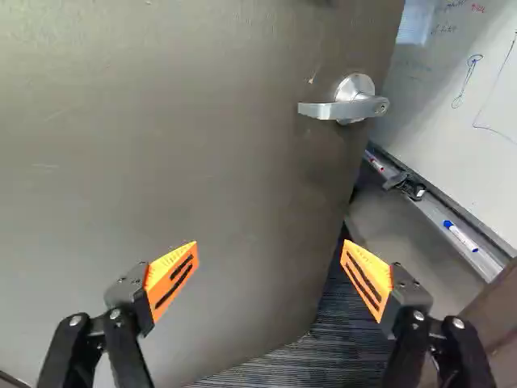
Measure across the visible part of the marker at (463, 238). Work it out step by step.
True size ≈ 11.3 cm
Edge pixels: (445, 221), (476, 250)
Apparent size = sqrt((476 - 445)^2 + (250 - 221)^2) = 42 px
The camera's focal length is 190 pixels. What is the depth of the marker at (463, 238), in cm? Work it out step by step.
Distance = focal length * true size / apparent size = 190 * 11.3 / 42 = 51.1 cm
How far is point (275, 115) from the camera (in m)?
0.33
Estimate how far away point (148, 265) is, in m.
0.13
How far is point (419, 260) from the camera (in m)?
0.84
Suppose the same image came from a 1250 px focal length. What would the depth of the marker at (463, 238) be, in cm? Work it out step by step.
Distance = focal length * true size / apparent size = 1250 * 11.3 / 42 = 336.3 cm
